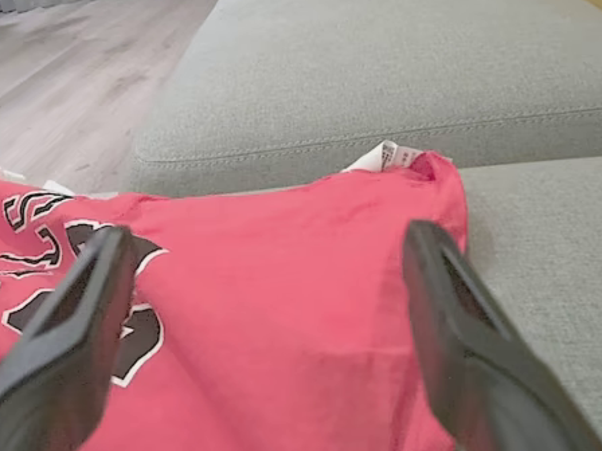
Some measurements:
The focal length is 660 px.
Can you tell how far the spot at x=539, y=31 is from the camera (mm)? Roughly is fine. 671 millimeters
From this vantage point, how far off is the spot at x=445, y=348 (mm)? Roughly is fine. 86 millimeters
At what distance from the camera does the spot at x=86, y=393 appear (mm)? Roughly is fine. 84 millimeters
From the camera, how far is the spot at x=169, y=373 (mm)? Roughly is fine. 255 millimeters
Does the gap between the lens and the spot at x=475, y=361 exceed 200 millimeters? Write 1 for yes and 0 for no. 0
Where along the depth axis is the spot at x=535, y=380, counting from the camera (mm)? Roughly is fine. 77 millimeters
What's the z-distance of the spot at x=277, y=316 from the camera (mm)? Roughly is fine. 253 millimeters
